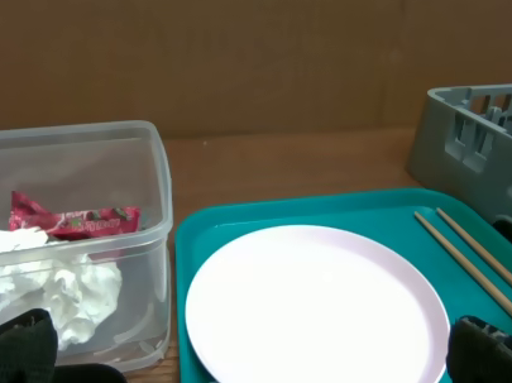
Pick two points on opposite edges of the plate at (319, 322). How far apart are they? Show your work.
True span ≈ 18.3 cm
Edges: (185, 319), (448, 319)
Span in pixels = 448 - 185 = 263 px
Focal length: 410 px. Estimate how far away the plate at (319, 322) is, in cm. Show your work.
Distance = focal length × true span / span in pixels = 410 × 18.3 / 263 = 28.5 cm
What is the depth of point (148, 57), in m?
0.552
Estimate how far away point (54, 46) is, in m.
0.528
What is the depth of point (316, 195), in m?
0.476
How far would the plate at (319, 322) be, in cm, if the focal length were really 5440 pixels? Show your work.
Distance = focal length × true span / span in pixels = 5440 × 18.3 / 263 = 378.5 cm
